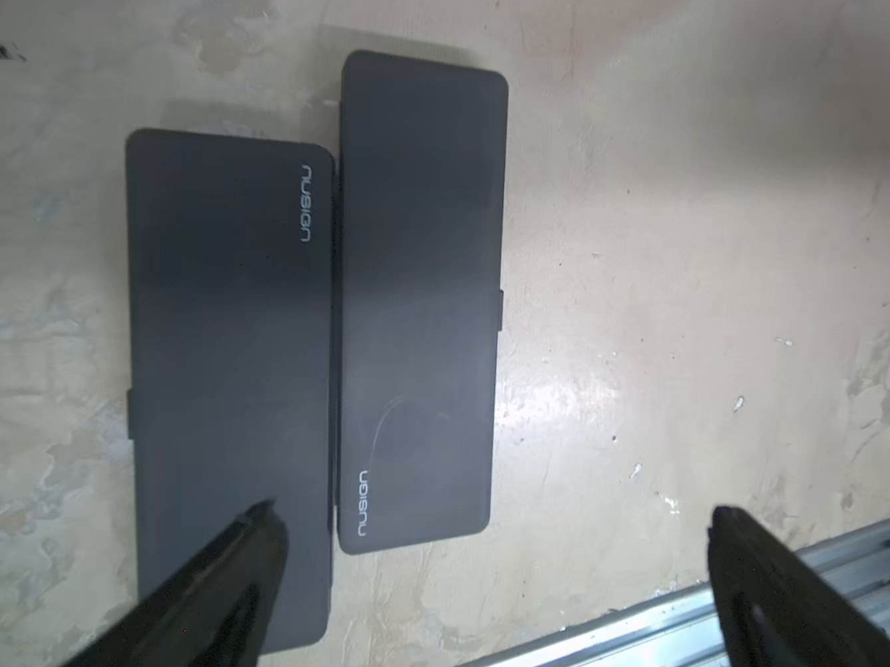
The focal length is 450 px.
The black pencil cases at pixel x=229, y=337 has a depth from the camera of 6.6 in.
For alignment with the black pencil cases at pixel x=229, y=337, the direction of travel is left.
